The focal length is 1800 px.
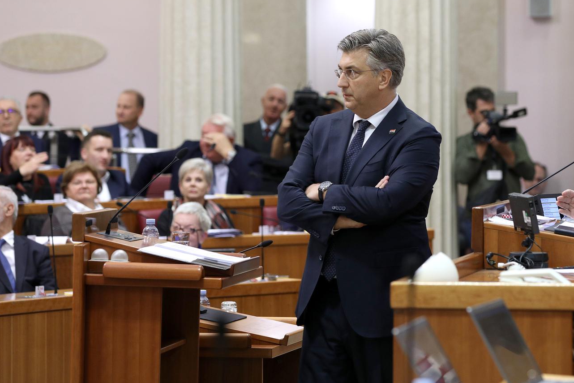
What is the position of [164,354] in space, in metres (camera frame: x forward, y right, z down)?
(6.14, -0.42, 0.56)

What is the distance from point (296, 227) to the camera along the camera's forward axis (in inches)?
453

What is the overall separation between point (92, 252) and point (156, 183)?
772cm

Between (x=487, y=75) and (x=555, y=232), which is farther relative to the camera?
(x=487, y=75)

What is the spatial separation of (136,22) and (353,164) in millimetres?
14583

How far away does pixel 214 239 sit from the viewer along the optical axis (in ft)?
33.2

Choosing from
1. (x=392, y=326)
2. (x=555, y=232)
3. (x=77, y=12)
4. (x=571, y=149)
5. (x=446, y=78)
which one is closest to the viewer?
(x=392, y=326)

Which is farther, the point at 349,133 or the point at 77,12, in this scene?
the point at 77,12

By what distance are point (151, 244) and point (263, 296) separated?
11.0 ft

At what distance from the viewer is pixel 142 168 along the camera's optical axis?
1254 centimetres

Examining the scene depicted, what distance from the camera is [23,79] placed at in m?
20.0

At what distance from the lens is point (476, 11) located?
1698 cm

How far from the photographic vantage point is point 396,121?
18.0 ft

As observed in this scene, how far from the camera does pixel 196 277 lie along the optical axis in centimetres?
537

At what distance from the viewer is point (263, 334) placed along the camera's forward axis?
22.6 feet

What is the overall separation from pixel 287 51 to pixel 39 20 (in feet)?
10.3

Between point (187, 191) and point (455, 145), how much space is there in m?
3.90

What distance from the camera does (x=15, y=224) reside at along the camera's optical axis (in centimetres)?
1038

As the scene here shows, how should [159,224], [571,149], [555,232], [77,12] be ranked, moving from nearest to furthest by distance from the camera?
1. [555,232]
2. [159,224]
3. [571,149]
4. [77,12]

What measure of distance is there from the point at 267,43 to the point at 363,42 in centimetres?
1307

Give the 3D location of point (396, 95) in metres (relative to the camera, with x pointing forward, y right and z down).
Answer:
(5.55, 0.34, -0.30)

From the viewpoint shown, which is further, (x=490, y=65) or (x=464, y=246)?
(x=490, y=65)

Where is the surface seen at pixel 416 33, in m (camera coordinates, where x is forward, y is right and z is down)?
(13.76, 0.99, -1.21)
